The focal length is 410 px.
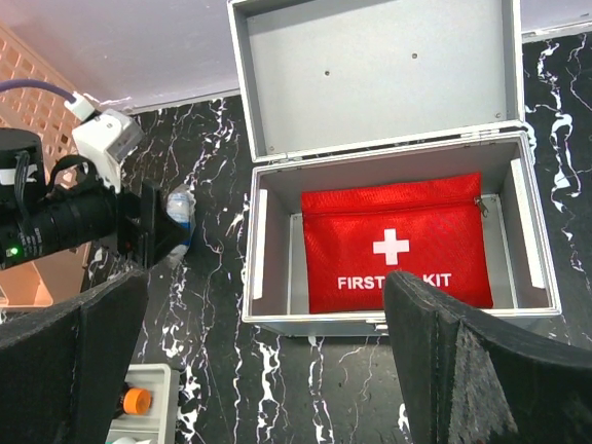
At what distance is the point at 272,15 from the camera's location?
415mm

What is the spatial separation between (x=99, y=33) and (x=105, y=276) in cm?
34.8

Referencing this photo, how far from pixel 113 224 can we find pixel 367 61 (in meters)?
0.310

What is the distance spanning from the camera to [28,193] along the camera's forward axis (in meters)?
0.346

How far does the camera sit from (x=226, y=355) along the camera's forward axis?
1.564 ft

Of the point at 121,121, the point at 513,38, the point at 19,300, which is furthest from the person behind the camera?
the point at 19,300

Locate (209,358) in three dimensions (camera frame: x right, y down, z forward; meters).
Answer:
(-0.105, 0.165, 0.481)

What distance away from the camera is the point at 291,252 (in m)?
0.495

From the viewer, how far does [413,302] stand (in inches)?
4.54

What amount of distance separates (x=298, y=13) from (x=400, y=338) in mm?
376

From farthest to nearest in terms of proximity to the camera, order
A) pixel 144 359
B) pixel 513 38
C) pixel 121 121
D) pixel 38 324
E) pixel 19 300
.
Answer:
pixel 19 300
pixel 144 359
pixel 121 121
pixel 513 38
pixel 38 324

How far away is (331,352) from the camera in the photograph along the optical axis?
0.444m

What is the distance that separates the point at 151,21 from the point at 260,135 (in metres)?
0.267

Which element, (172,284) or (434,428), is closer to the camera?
(434,428)

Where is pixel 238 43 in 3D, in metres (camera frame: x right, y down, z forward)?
(-0.057, -0.176, 0.401)

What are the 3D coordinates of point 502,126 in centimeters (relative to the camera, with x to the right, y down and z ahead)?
(17.9, -8.3, 35.6)

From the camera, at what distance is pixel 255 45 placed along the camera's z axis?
0.427 metres

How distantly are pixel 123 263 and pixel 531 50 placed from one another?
608 mm

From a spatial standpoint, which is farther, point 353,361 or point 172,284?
point 172,284

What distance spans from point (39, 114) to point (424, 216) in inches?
20.25

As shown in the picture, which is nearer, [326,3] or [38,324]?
[38,324]

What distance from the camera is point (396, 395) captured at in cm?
40.9

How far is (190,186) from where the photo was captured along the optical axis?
1.933 feet
